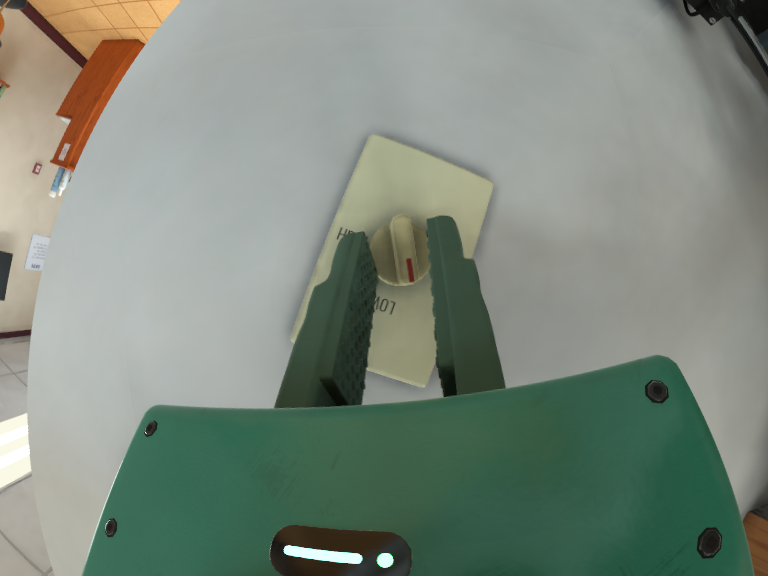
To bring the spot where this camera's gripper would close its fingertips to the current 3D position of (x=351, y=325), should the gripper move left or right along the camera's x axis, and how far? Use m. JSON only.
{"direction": "left", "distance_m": 0.017}

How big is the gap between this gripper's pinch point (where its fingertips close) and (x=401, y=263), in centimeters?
1.6

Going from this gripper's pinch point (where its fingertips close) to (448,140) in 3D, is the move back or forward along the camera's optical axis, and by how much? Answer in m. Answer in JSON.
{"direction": "forward", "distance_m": 0.027}

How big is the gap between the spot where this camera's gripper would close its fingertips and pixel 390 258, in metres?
0.014

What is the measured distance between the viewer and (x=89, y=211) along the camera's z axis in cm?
14.9

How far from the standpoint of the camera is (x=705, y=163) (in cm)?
19.7

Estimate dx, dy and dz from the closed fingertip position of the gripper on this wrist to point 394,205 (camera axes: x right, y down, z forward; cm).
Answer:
(-0.3, -1.6, 1.7)

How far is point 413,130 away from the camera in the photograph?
6.67 inches

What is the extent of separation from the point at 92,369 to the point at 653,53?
54.3 cm

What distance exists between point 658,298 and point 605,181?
0.307ft

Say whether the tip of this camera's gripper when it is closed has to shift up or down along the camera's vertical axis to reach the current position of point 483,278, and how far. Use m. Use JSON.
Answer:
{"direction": "down", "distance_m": 0.020}

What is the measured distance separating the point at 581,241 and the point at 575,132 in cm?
7.6

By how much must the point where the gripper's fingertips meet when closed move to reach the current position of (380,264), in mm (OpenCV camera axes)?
(-9, 15, 6)

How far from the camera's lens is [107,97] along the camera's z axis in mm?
1580

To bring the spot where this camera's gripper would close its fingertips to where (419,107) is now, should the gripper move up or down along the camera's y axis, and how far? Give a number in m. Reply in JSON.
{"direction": "up", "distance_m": 0.078}

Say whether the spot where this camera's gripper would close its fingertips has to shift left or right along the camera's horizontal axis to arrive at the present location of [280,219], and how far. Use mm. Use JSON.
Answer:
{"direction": "left", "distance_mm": 60}

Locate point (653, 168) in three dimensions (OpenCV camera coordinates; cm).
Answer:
(21.0, -9.3, 18.7)

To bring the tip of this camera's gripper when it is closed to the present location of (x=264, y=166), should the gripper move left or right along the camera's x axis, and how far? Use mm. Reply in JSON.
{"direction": "left", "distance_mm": 71}

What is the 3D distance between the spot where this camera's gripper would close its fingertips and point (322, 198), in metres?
0.049

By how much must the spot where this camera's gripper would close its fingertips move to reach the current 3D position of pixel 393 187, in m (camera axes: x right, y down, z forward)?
(-0.003, -0.025, 0.017)
